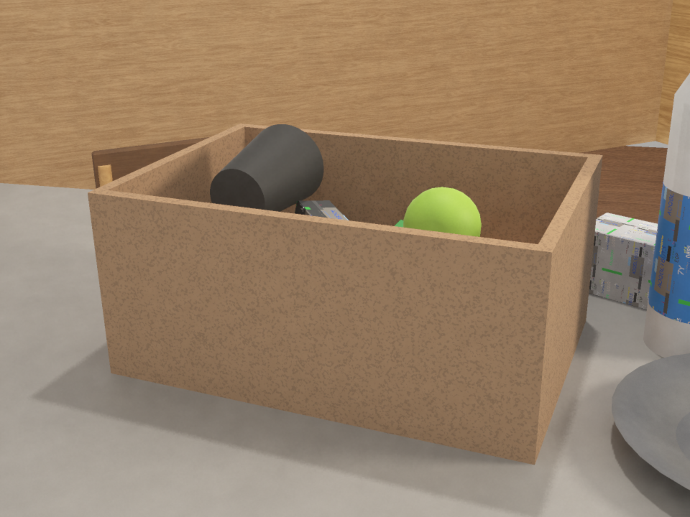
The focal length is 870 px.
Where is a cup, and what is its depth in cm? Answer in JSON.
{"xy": [271, 171], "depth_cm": 76.7}
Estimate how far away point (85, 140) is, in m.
3.790
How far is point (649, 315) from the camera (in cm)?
81.1
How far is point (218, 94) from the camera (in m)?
3.974
